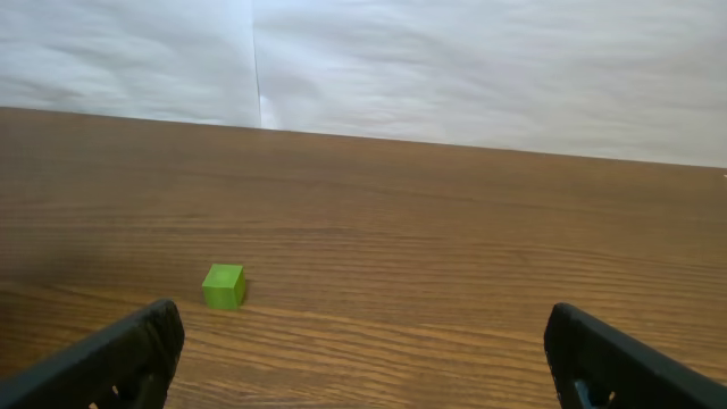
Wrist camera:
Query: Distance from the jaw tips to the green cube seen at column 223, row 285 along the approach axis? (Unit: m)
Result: About 0.163 meters along the axis.
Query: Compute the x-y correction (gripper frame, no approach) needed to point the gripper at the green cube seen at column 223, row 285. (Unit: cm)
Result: Shift 11.7 centimeters left and 12.6 centimeters down.
